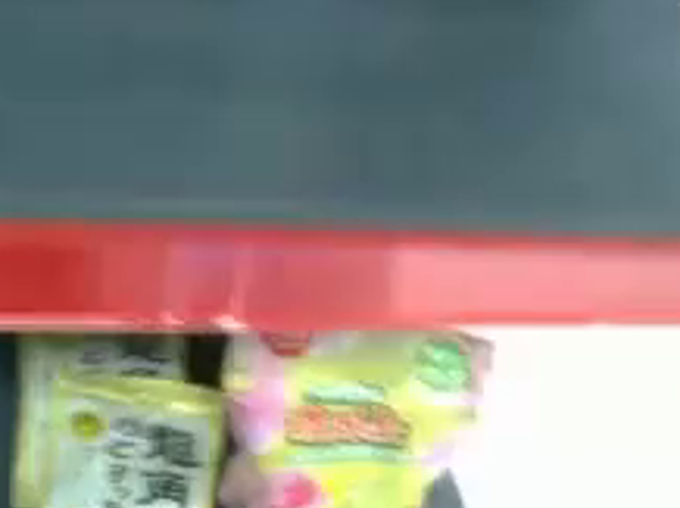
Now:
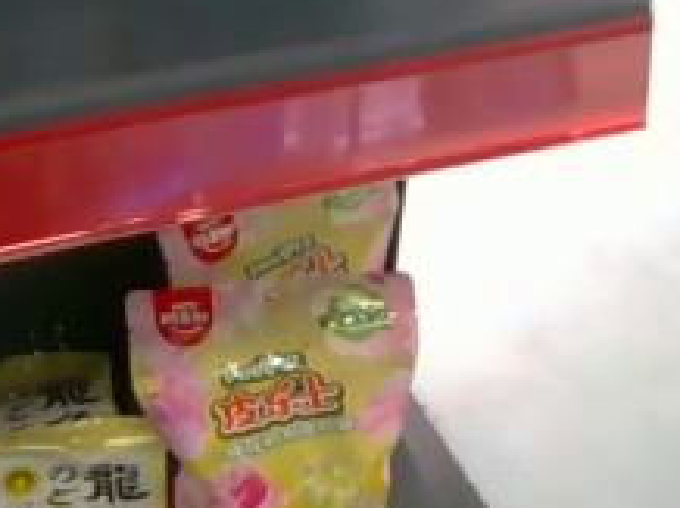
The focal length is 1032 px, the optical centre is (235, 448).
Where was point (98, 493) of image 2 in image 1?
[154, 454]
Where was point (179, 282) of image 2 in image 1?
hidden
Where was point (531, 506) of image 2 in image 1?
out of view
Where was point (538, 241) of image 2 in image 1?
hidden
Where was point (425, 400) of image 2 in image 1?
hidden
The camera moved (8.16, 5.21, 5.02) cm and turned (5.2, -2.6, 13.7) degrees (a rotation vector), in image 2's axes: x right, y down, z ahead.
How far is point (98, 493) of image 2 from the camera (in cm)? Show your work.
Same point in image 1: (154, 454)
Lens distortion: small
Without the rotation = (154, 454) rotated by (-5.2, 2.6, -13.7) degrees = (215, 561)
Shift in x = 215 - 98 = 117 px
Pixels from centre = 215 - 235 = -20 px
Depth = (focal length · move right - pixels from centre · move ahead) / shift = (1032 · 8.16 - (-20) · 5.02) / 117 = (8421.12 - (-100.4)) / 117 = 8521.52 / 117 = 72.8 cm
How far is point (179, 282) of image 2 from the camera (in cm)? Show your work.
Same point in image 1: hidden, so can't triangulate
Depth ≈ 62.8 cm
